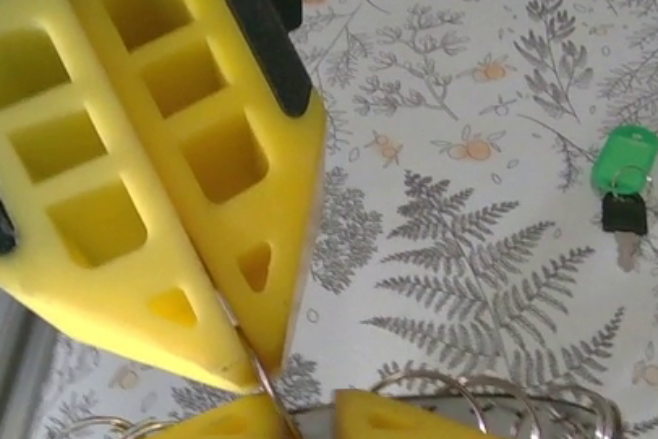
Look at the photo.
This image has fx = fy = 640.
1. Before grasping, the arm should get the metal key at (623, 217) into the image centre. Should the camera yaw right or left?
right
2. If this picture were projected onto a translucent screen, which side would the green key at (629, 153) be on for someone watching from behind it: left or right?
left
